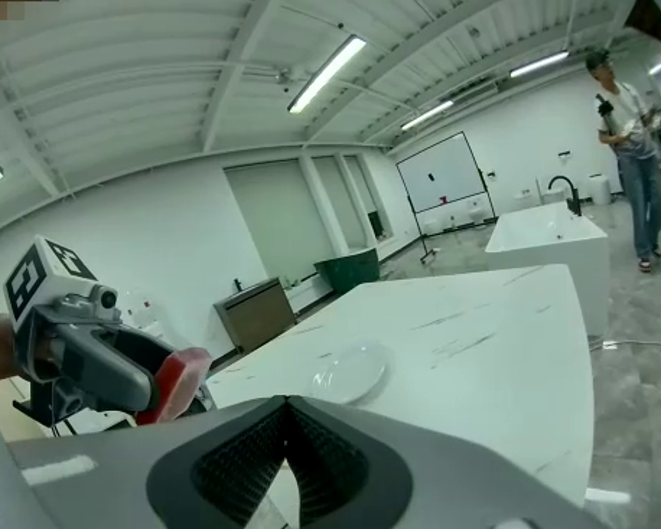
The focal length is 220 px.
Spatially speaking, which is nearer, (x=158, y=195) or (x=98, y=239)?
(x=98, y=239)

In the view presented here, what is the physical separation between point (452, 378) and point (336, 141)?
5063 mm

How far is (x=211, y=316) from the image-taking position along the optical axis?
2490mm

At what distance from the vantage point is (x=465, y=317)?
0.418 meters

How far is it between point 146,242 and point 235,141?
6.579 ft

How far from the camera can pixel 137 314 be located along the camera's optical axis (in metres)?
1.743

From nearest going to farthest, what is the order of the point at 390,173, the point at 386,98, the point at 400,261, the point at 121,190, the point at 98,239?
the point at 98,239, the point at 121,190, the point at 386,98, the point at 400,261, the point at 390,173

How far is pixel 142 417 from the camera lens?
3.45 inches

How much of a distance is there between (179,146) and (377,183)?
4.193 metres

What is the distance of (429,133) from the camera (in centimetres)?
503.8

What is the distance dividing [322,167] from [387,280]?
266.8cm

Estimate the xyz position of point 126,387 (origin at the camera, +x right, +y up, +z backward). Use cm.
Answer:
(-12.1, -7.2, -8.3)

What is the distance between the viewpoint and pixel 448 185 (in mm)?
3416

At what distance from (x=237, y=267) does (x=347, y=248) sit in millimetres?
2222

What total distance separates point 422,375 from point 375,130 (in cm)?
560.3

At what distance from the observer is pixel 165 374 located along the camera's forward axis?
0.102 metres

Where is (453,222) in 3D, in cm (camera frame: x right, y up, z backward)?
(319.8, 111.6, -546.8)

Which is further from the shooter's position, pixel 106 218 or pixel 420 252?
pixel 420 252

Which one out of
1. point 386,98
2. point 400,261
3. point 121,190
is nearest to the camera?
point 121,190

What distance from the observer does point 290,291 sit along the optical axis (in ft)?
11.001

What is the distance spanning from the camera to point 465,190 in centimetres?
325.7

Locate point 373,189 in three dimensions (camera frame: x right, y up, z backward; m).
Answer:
(1.033, 1.790, -5.208)

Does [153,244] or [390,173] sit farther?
[390,173]
